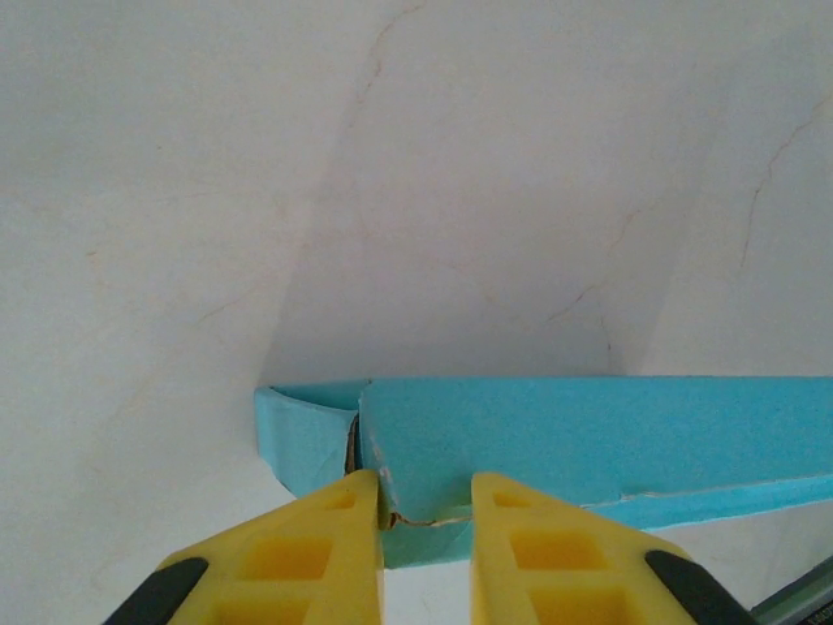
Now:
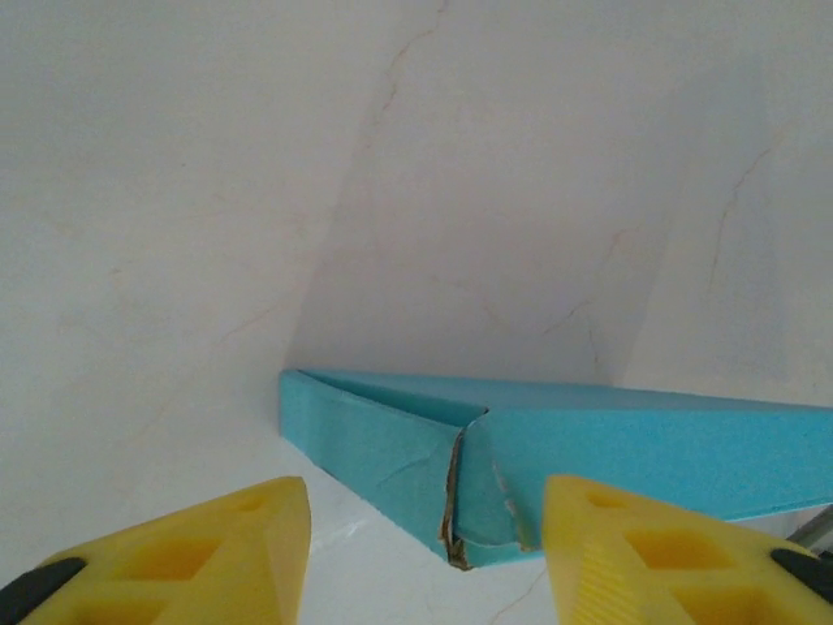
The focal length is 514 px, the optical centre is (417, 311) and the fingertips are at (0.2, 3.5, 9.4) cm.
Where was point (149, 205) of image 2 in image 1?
[124, 186]
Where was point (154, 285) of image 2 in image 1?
[128, 267]
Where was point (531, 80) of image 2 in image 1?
[530, 51]
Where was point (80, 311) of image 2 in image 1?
[53, 292]
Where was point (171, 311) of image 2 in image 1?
[145, 294]
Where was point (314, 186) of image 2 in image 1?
[295, 166]
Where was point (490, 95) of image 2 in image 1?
[484, 69]
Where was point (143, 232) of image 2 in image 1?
[118, 213]
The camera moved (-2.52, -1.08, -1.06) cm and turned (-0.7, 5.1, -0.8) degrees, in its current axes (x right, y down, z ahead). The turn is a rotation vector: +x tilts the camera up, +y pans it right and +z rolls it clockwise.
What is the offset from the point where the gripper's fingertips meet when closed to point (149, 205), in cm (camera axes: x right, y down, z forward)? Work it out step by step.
In image 1: (124, 186)
Lens distortion: small
Without the rotation = (124, 186) rotated by (0.7, -5.1, 0.8) degrees = (61, 167)
Shift in x = 61 - 149 = -88 px
Pixels from centre = 61 - 417 = -356 px
Depth = (focal length * move right - pixels from centre * move ahead) / shift = (514 * (-2.52) - (-356) * (-1.06)) / (-88) = (-1295.28 - 377.36) / (-88) = -1672.64 / (-88) = 19.0 cm
Right of the camera ~ -10.0 cm
Down from the camera ~ -4.0 cm
Offset = (right, down, depth) - fingertips = (-10.0, -4.0, 19.0) - (0.2, 3.5, 9.4) = (-10.2, -7.5, 9.6) cm
Between the fingers? no
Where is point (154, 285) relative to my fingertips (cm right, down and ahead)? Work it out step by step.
In image 1: (128, 267)
Lens distortion: small
Without the rotation = (128, 267) rotated by (0.7, -5.1, 0.8) degrees = (65, 253)
Shift in x = 65 - 154 = -89 px
Pixels from centre = 65 - 417 = -352 px
Depth = (focal length * move right - pixels from centre * move ahead) / shift = (514 * (-2.52) - (-352) * (-1.06)) / (-89) = (-1295.28 - 373.12) / (-89) = -1668.4 / (-89) = 18.7 cm
Right of the camera = (x - centre x) * depth / focal length = (154 - 417) * 18.7 / 514 = -9.6 cm
Down from the camera = (y - centre y) * depth / focal length = (285 - 311) * 18.7 / 514 = -0.9 cm
Offset = (right, down, depth) - fingertips = (-9.6, -0.9, 18.7) - (0.2, 3.5, 9.4) = (-9.8, -4.4, 9.3) cm
Between the fingers? no
